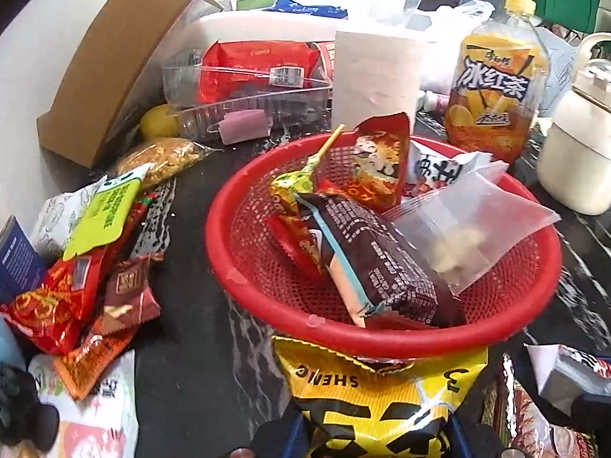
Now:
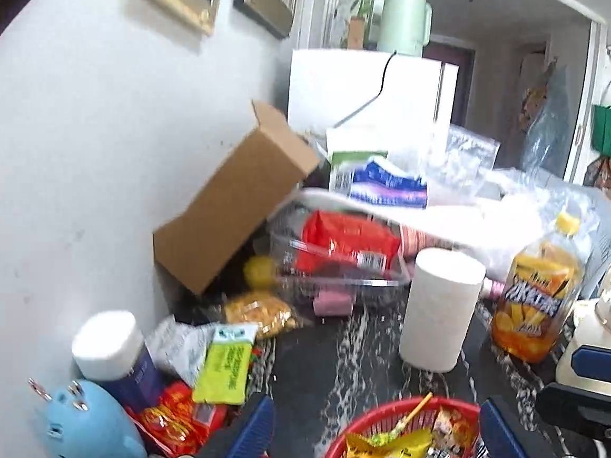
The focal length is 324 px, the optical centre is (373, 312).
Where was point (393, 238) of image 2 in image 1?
[311, 51]
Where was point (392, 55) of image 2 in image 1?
out of view
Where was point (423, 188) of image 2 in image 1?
[344, 14]
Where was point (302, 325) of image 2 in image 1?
[207, 155]
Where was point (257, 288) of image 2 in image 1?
[154, 137]
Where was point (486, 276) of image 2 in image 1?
[429, 88]
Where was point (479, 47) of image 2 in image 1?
out of view
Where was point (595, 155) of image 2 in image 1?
[537, 20]
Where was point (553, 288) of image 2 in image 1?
[516, 65]
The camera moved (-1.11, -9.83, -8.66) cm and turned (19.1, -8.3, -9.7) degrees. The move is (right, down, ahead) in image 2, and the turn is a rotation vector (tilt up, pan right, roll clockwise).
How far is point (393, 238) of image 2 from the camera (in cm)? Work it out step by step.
Match in image 1: (311, 51)
Lens distortion: too large to triangulate
Depth ≈ 47.1 cm
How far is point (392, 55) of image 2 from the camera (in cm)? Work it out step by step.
Match in image 1: out of view, so can't triangulate
Depth ≈ 72.4 cm
